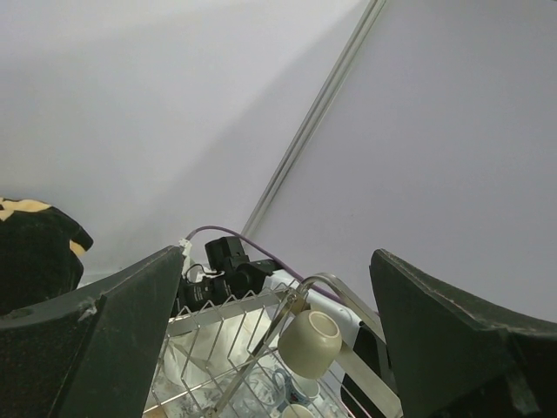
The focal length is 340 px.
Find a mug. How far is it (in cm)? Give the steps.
Position in the image: (310, 343)
Edges: (291, 368), (330, 317)
Apparent size = sqrt((330 - 291)^2 + (368 - 317)^2) = 64 px
Real size: about 7.2 cm
Distance from the camera = focal length * real size / apparent size = 340 * 7.2 / 64 = 38.2 cm
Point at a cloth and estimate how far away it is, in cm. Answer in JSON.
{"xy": [43, 241], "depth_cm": 49.3}
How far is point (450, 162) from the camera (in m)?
0.714
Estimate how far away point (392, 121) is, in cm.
80.3
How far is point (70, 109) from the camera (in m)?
0.556
